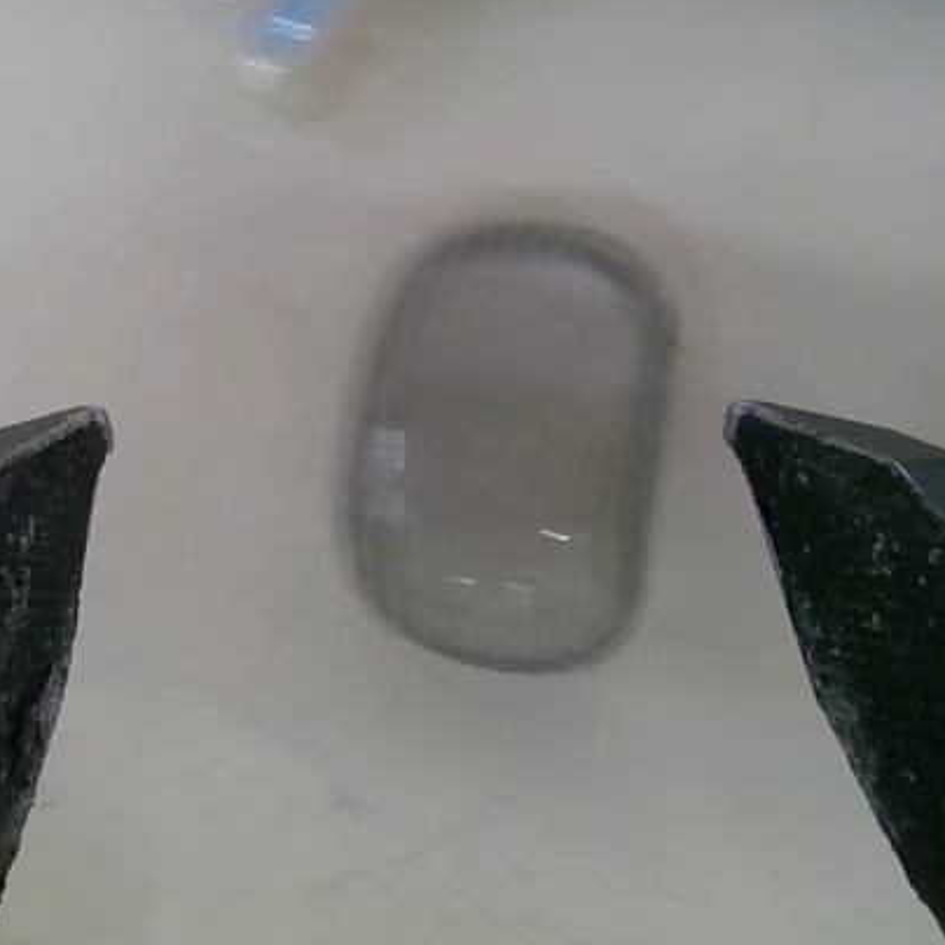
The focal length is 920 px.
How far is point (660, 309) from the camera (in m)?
0.148
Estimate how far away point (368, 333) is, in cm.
16.6
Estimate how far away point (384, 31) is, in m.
0.184
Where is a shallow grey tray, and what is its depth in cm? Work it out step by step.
Location: (555, 513)
Opposite edges: (478, 663), (536, 225)
Span in pixels = sqrt((536 - 478)^2 + (663 - 225)^2) = 442 px
Actual span: about 7.4 cm
Depth = focal length * actual span / span in pixels = 920 * 7.4 / 442 = 15.4 cm
